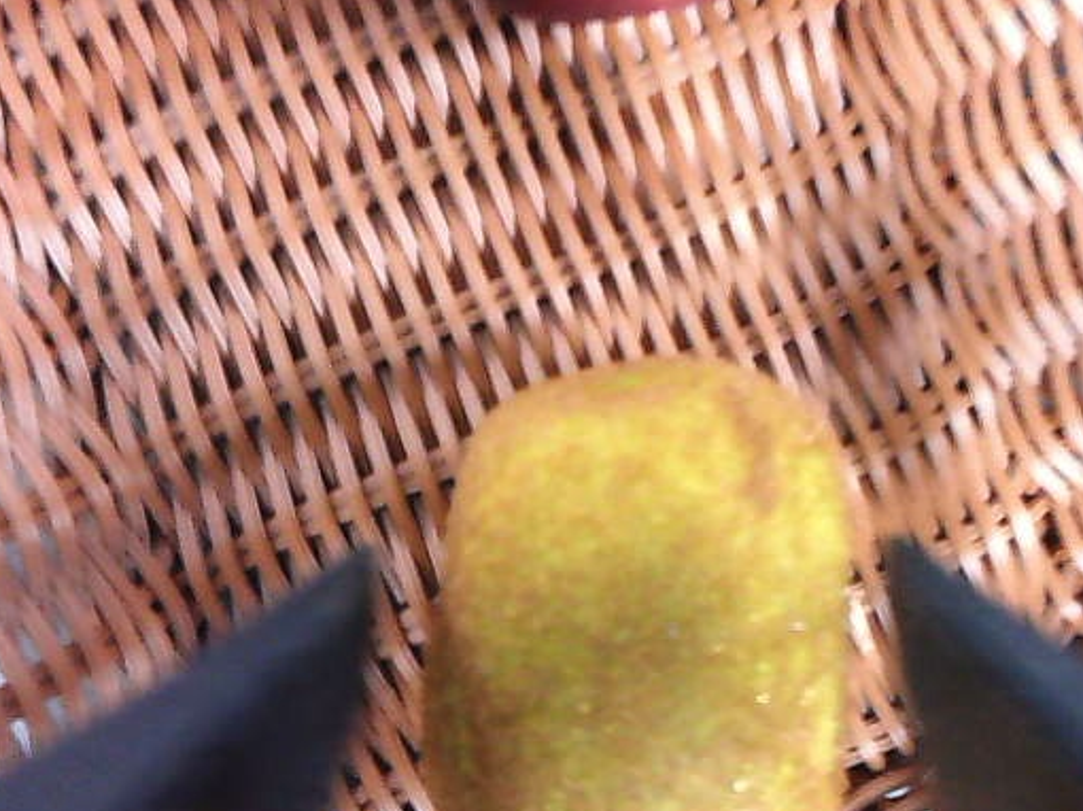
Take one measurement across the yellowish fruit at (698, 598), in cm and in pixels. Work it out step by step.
Actual size ≈ 4.5 cm
Edge pixels: (442, 598), (848, 598)
Apparent size = 848 - 442 = 406 px
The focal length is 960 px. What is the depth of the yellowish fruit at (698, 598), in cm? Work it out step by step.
Depth = focal length × actual size / apparent size = 960 × 4.5 / 406 = 10.6 cm
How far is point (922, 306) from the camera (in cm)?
15.7
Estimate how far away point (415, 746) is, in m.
0.151
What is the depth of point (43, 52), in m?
0.148
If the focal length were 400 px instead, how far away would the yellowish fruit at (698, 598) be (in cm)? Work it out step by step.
Depth = focal length × actual size / apparent size = 400 × 4.5 / 406 = 4.4 cm
